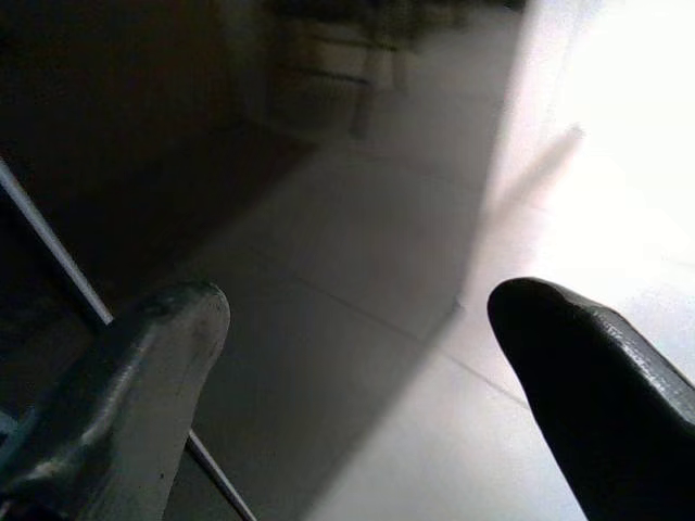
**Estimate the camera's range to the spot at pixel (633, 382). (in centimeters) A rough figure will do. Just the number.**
6

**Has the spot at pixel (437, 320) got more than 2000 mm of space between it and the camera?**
No.

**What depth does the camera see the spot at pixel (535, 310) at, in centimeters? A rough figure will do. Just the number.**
9

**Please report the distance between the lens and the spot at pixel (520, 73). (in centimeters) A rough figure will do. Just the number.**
61

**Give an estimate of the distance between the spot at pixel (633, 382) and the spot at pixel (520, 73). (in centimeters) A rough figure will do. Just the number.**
65

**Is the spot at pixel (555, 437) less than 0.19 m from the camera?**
Yes.

